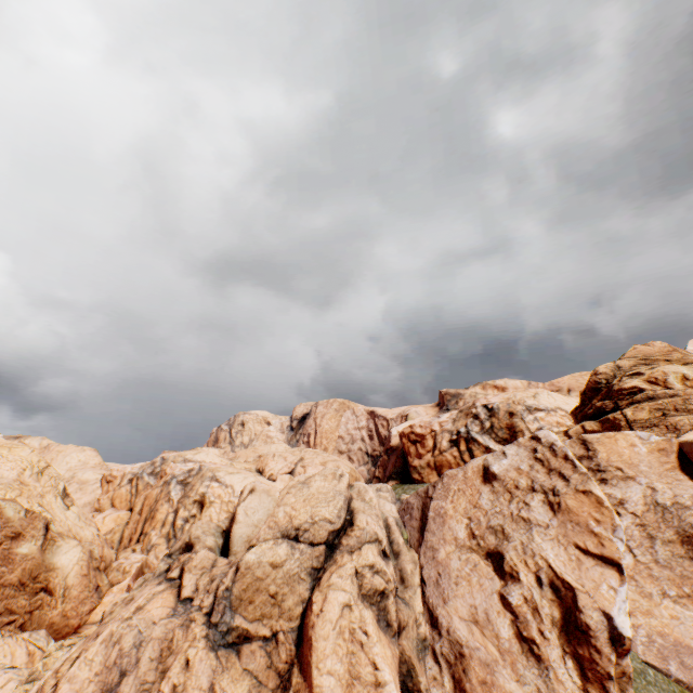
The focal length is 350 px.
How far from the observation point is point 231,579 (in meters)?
9.38

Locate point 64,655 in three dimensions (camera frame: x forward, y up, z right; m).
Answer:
(12.24, -10.92, -9.97)

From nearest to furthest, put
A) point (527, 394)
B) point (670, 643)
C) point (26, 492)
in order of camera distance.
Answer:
point (670, 643) < point (26, 492) < point (527, 394)

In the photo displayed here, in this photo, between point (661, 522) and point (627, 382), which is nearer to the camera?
point (661, 522)

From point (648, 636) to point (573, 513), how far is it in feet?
9.21

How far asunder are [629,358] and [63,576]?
44.2 metres

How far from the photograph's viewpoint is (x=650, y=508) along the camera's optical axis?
393 inches

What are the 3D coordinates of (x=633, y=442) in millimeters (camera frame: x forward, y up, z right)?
(11680, -3230, 9690)

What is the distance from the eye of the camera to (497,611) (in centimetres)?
834

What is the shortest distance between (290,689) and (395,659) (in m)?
2.41

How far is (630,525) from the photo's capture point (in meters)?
9.91

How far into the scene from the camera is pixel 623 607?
24.0 ft

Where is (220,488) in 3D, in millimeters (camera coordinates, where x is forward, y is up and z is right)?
(51250, -21061, -18658)

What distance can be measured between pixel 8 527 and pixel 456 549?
119 feet

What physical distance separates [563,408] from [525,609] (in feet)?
197

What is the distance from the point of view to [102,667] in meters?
8.21

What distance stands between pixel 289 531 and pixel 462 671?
16.8 feet

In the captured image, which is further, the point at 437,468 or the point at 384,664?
the point at 437,468

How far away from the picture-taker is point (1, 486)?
33.9 meters

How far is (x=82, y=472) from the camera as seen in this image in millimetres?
70188

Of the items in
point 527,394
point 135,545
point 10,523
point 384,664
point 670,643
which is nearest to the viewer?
point 384,664

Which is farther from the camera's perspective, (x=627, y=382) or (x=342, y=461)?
(x=342, y=461)

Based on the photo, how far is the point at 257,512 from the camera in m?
12.7
